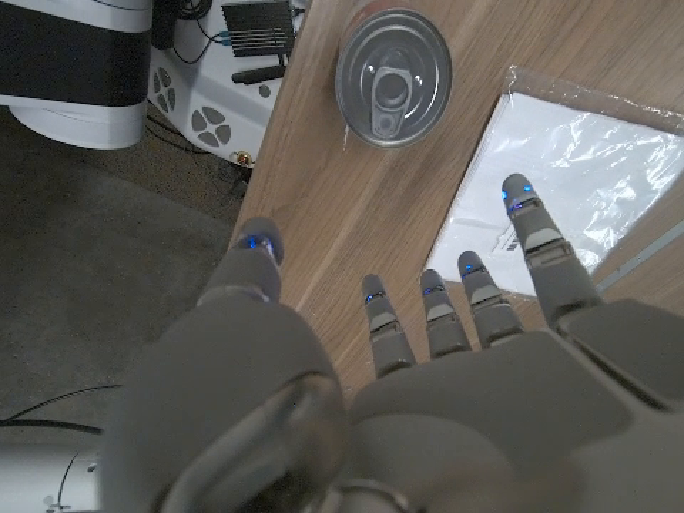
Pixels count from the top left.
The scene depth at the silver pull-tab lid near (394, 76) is 19 cm.
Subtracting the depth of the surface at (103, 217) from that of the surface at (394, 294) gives -75 cm.
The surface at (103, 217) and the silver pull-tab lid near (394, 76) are 131 cm apart.
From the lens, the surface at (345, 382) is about 58 cm away.
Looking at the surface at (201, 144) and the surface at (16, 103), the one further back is the surface at (201, 144).
